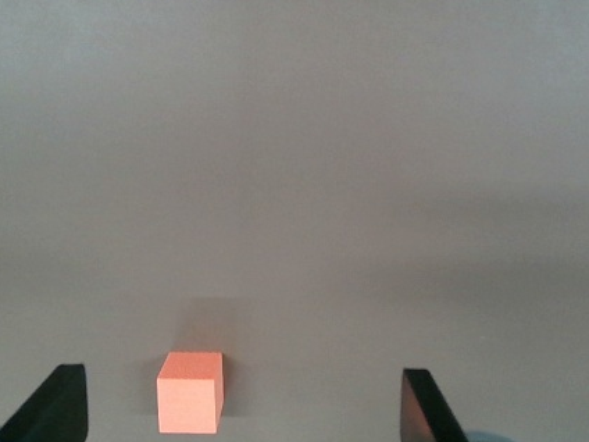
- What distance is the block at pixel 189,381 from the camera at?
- 55.3 centimetres.
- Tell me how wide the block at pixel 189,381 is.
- 6.8 centimetres.
